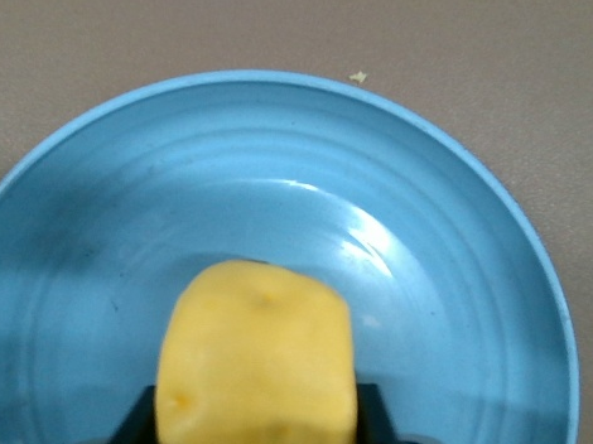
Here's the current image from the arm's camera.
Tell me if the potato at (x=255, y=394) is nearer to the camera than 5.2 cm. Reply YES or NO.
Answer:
NO.
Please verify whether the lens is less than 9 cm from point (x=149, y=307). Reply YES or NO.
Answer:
NO.
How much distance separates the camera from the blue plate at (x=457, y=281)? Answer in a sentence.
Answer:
The camera sees the blue plate at (x=457, y=281) at a depth of 15.7 cm.
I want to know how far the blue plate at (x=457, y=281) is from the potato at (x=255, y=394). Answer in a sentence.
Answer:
The distance separating the blue plate at (x=457, y=281) and the potato at (x=255, y=394) is roughly 7.6 cm.
